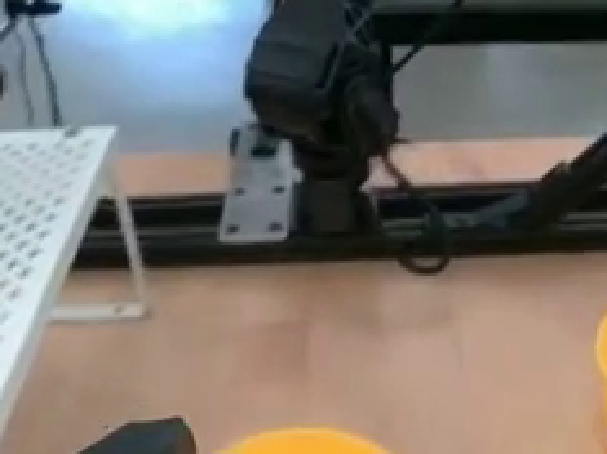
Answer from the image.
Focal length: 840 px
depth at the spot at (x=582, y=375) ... 49 cm
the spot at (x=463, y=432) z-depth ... 46 cm
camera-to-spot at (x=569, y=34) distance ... 92 cm
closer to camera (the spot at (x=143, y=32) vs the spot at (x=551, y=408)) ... the spot at (x=551, y=408)
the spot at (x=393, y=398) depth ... 49 cm
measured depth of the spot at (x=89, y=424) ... 49 cm
